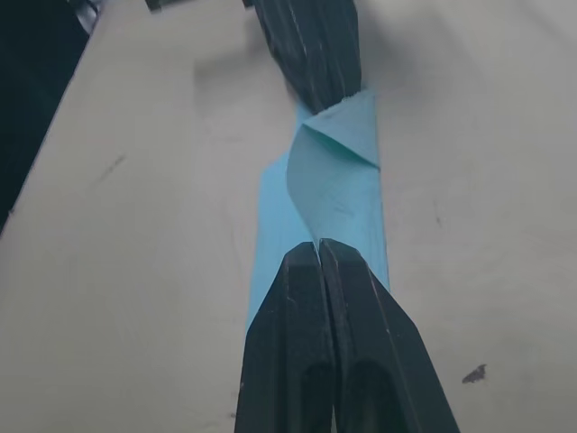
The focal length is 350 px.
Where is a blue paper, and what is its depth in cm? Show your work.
Position in the image: (321, 188)
Edges: (259, 213), (382, 204)
Size in pixels = sqrt((382 - 259)^2 + (213 - 204)^2) = 123 px
Real size: about 4.3 cm
Distance from the camera = focal length * real size / size in pixels = 350 * 4.3 / 123 = 12.2 cm
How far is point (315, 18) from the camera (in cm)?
12.8
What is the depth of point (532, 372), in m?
0.089
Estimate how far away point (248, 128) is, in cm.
15.4
